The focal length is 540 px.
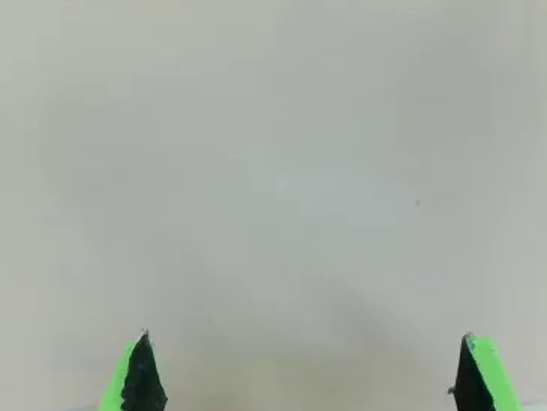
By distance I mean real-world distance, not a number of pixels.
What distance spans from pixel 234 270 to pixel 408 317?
8.7 centimetres

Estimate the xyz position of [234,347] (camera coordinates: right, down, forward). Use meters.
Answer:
(-0.018, 0.066, 0.246)

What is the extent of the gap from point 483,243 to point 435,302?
0.131ft

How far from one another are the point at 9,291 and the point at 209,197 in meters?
0.11

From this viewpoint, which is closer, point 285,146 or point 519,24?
point 285,146

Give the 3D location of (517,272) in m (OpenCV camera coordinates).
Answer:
(0.127, 0.036, 0.264)

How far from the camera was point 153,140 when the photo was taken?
0.844 ft

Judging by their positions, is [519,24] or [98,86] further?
[519,24]

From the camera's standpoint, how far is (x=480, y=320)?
0.26m

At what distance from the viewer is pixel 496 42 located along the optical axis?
0.928 feet

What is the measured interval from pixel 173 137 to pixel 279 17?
8.4 centimetres

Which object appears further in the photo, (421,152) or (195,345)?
(421,152)

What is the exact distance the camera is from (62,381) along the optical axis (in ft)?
0.77

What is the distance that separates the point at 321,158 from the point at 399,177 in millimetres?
40

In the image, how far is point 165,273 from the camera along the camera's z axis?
249 mm

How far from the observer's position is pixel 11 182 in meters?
0.25

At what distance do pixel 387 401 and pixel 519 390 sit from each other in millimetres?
73

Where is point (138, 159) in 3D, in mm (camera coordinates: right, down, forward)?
(-65, -22, 255)

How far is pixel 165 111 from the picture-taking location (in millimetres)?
260

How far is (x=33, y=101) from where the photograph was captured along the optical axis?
25.5 centimetres

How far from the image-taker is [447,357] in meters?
0.25
